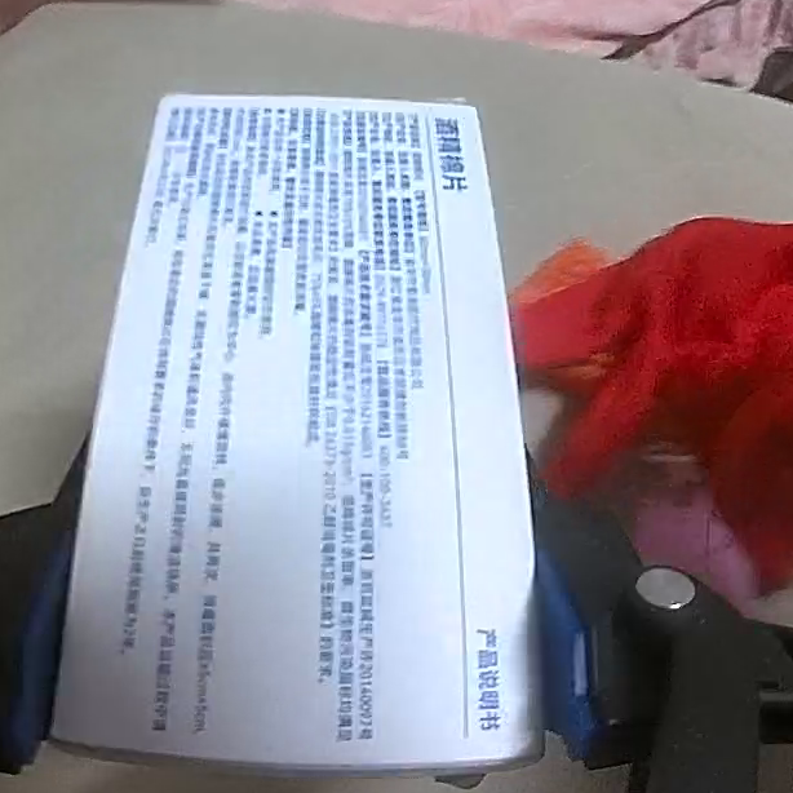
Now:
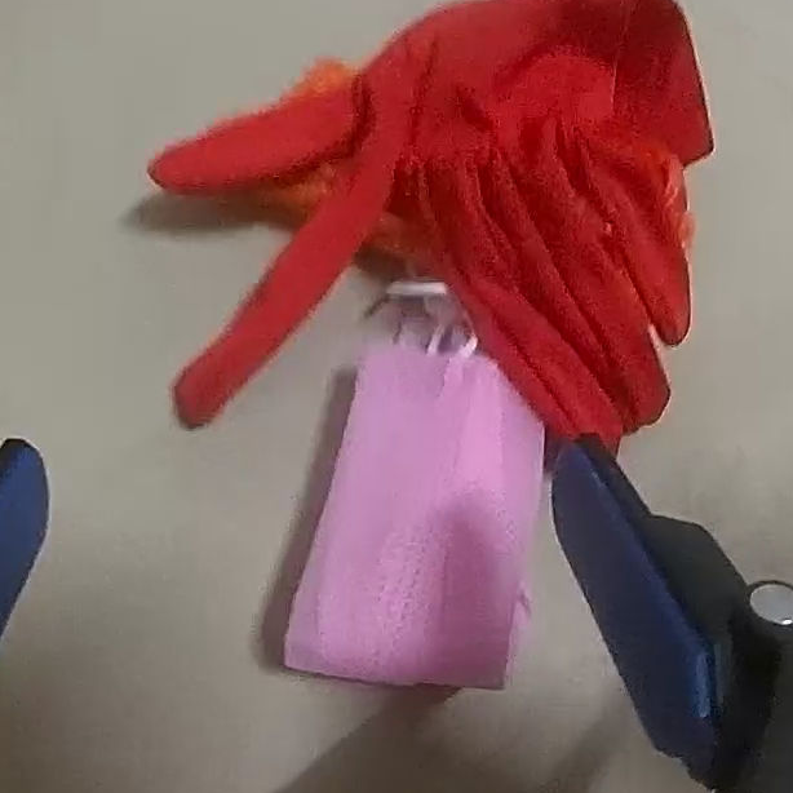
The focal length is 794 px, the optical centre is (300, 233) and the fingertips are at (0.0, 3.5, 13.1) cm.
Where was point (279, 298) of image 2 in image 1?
[580, 468]
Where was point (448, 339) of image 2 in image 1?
[686, 497]
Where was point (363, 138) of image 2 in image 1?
[638, 338]
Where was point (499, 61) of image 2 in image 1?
[743, 286]
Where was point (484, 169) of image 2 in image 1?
[732, 374]
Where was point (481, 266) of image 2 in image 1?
[719, 447]
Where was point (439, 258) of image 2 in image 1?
[689, 437]
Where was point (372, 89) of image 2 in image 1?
[647, 299]
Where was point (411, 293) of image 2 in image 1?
[657, 461]
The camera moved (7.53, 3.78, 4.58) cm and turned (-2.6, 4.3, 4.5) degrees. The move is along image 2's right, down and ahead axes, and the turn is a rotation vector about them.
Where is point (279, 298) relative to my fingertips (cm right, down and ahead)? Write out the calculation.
Same point in image 1: (580, 468)
Lens distortion: too large to triangulate
Estimated depth: about 17.8 cm
Right of the camera = (x - centre x) * depth / focal length = (279 - 300) * 17.8 / 794 = -0.5 cm
Down from the camera = (y - centre y) * depth / focal length = (298 - 233) * 17.8 / 794 = 1.5 cm
From the fingertips = (right, down, depth) - fingertips = (-0.5, 1.5, 17.8) - (0.0, 3.5, 13.1) = (-0.5, -2.0, 4.7) cm
Is that point where the fingertips would close? no
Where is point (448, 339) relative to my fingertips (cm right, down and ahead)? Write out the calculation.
Same point in image 1: (686, 497)
Lens distortion: too large to triangulate
Estimated depth: about 18.1 cm
Right of the camera = (x - centre x) * depth / focal length = (448 - 300) * 18.1 / 794 = 3.4 cm
Down from the camera = (y - centre y) * depth / focal length = (339 - 233) * 18.1 / 794 = 2.4 cm
From the fingertips = (right, down, depth) - fingertips = (3.4, 2.4, 18.1) - (0.0, 3.5, 13.1) = (3.4, -1.1, 5.0) cm
Is that point where the fingertips would close? no
